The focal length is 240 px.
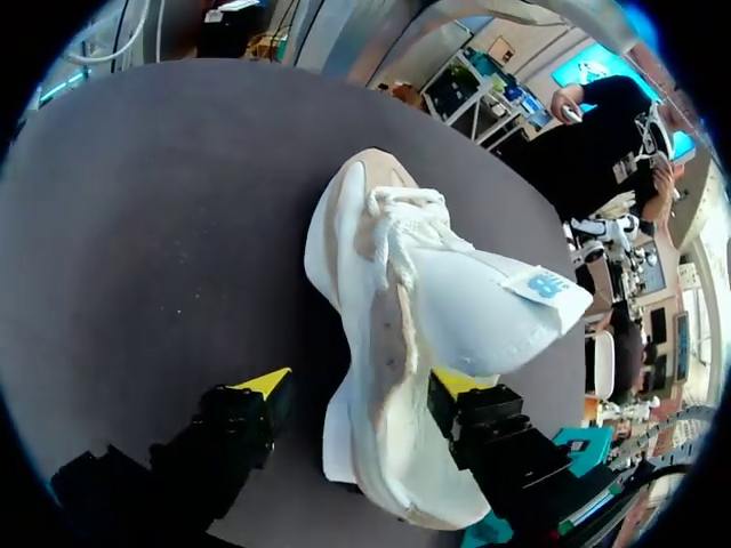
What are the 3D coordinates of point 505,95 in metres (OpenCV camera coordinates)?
(1.133, -1.468, 1.241)

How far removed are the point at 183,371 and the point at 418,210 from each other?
0.624 ft

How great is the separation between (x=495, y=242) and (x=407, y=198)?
0.872 ft

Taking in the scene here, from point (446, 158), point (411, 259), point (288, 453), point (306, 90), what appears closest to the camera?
point (411, 259)

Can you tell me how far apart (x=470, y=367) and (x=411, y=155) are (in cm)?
30.8

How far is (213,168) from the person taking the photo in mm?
174

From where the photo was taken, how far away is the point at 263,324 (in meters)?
0.17

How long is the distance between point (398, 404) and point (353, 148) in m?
0.26

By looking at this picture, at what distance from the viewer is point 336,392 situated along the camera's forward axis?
0.576 ft

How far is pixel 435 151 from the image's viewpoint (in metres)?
0.33

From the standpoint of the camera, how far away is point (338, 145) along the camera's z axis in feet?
0.80

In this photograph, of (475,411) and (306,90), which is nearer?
(475,411)

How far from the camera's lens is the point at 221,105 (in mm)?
190

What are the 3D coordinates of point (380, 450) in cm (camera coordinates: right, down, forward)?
(0.8, 8.0, 9.2)

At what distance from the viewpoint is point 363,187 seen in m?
0.15

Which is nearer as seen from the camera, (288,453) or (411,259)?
(411,259)

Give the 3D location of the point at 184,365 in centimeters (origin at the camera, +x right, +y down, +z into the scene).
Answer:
(-12.9, 6.2, 13.1)

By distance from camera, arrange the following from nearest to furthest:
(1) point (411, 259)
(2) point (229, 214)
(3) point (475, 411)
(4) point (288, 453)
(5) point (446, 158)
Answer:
(3) point (475, 411) < (1) point (411, 259) < (4) point (288, 453) < (2) point (229, 214) < (5) point (446, 158)

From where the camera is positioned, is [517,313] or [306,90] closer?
[517,313]

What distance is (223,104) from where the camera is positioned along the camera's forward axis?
19.2cm

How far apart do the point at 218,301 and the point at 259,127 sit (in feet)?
0.62

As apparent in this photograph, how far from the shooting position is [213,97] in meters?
0.19

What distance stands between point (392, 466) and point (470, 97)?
6.919 ft
